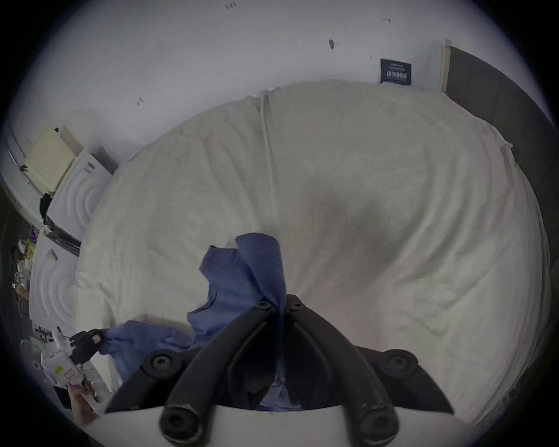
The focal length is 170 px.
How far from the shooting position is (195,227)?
0.848 ft

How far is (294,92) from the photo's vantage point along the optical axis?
453 mm

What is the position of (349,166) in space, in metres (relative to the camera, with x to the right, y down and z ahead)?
(0.112, -0.091, 0.238)

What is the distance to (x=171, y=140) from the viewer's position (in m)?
0.528

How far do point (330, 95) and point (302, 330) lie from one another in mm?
572

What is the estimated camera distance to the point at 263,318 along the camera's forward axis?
7.8cm

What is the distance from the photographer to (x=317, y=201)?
223 millimetres

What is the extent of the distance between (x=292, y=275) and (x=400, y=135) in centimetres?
34.1

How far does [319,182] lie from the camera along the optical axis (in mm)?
237

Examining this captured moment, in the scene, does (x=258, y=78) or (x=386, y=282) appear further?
(x=258, y=78)

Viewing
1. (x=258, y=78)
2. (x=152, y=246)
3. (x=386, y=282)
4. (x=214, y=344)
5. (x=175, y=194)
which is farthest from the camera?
(x=258, y=78)

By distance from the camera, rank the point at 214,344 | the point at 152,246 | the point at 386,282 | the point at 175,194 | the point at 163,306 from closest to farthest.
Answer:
the point at 214,344 → the point at 386,282 → the point at 163,306 → the point at 152,246 → the point at 175,194

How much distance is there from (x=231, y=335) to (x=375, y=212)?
209mm

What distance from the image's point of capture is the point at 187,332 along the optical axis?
0.178 m

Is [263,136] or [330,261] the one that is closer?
[330,261]

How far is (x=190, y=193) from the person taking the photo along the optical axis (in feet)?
1.008

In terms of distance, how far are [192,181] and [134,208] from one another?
24.4cm

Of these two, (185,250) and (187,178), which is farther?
(187,178)

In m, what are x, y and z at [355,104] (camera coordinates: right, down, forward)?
(0.206, -0.323, 0.342)

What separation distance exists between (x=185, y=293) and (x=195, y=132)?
0.532m

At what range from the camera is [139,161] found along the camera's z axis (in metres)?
0.580

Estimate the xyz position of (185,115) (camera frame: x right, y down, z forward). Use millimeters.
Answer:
(-499, -574, 660)

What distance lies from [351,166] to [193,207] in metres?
0.287
